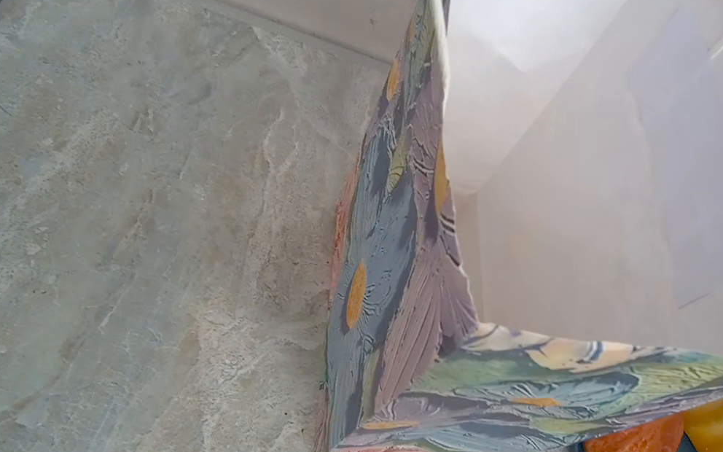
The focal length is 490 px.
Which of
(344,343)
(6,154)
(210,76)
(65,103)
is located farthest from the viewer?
(210,76)

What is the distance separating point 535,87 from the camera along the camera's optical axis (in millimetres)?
323

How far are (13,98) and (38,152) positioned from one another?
0.054 metres

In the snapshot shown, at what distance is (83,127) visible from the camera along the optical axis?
0.416 m

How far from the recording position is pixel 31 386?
1.035ft

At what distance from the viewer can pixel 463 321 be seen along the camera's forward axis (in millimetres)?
115

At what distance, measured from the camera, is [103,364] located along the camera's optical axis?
13.05 inches

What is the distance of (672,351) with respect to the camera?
5.01 inches

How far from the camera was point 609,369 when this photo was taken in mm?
132

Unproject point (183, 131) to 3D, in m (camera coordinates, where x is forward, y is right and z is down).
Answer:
(0.438, -0.152, -0.073)

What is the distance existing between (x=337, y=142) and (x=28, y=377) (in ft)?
0.967

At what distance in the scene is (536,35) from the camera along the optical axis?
290mm

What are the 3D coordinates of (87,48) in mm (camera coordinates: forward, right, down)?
(456, -237, -142)

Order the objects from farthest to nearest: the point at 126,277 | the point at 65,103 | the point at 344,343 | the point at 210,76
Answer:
the point at 210,76 > the point at 65,103 > the point at 126,277 > the point at 344,343

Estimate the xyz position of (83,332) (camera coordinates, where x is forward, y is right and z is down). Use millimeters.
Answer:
(338, -188, 69)

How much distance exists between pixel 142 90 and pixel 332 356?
0.940 ft

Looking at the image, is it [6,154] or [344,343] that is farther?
[6,154]

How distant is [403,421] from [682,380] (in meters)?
0.104

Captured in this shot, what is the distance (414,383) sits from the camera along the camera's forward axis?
0.147 metres

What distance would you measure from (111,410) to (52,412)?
3.4 centimetres

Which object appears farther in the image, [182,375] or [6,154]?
[6,154]

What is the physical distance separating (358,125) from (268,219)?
0.137m

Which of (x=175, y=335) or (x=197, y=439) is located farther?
(x=175, y=335)
